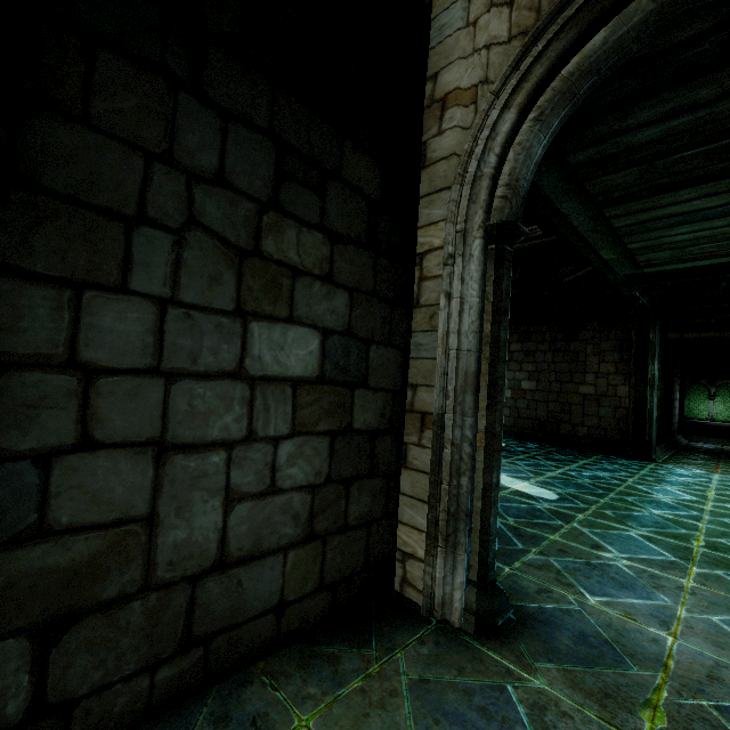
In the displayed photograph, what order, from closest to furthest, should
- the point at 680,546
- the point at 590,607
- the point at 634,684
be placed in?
the point at 634,684
the point at 590,607
the point at 680,546

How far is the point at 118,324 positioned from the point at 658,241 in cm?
756

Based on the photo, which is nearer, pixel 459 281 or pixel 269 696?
pixel 269 696

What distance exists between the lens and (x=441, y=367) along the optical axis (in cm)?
288

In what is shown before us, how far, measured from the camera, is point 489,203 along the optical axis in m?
2.90

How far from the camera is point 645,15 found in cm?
230

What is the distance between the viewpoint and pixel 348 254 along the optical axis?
2691mm

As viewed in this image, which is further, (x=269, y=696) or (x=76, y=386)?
(x=269, y=696)

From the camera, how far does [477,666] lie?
2334 millimetres

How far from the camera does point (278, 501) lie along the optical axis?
2328 millimetres

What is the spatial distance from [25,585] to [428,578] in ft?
7.91

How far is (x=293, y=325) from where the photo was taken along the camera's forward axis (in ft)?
7.77

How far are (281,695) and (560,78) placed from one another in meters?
4.38

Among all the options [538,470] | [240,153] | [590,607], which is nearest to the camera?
[240,153]

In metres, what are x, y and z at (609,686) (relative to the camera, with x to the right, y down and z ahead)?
(1.51, 1.98, 2.25)

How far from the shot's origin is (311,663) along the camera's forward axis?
2.27m

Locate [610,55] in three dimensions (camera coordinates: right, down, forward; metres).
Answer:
(1.67, -2.11, 2.48)

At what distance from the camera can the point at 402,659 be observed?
2348 millimetres

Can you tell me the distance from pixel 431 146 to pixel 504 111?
659 mm

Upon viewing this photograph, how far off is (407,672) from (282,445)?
1594 millimetres

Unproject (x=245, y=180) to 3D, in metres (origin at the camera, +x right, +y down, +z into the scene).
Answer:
(-0.70, -1.07, 2.13)

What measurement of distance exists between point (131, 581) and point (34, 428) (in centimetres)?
86

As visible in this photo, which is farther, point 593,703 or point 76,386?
point 593,703
